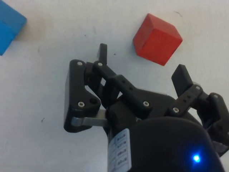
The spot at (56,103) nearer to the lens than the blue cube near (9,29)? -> no
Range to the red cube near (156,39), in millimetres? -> ~303 mm
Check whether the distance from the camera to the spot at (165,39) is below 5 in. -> no
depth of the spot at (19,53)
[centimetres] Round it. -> ~36 cm
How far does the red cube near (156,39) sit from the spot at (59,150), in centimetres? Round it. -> ~38 cm
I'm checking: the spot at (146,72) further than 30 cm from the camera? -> yes
